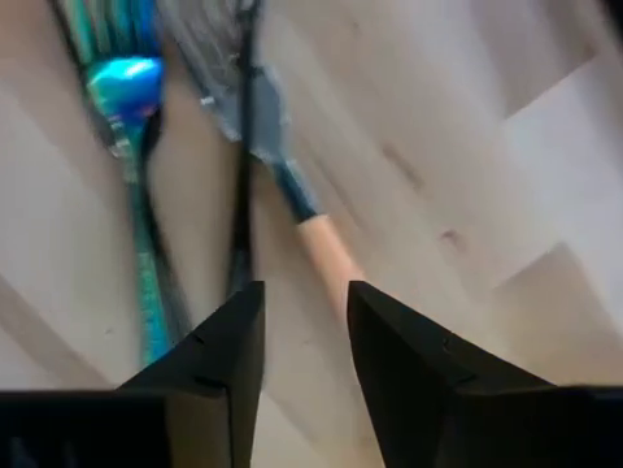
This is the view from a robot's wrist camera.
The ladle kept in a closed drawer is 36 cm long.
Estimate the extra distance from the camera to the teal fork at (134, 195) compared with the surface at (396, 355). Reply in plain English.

by 2.6 inches

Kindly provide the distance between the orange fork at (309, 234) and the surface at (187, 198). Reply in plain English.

My estimate is 1.8 inches.

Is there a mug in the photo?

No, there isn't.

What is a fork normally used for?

It is used to pick up and eat food.

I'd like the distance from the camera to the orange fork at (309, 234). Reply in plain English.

The camera is 6.2 inches from the orange fork at (309, 234).

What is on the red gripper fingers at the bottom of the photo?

The gripper fingers are black, not red.

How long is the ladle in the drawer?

36 cm

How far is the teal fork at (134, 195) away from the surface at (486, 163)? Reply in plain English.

That's roughly 5.2 inches.

